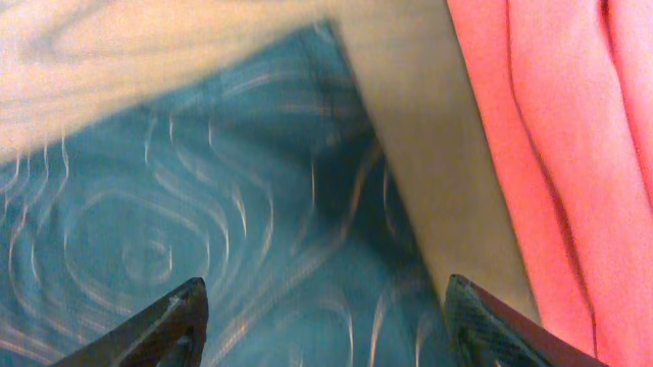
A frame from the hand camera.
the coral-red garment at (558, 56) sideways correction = Right: 108 millimeters.
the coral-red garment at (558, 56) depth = 152 millimeters.
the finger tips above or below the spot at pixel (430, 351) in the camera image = Above.
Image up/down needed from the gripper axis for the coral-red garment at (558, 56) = Up.
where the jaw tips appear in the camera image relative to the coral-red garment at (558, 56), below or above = Below.
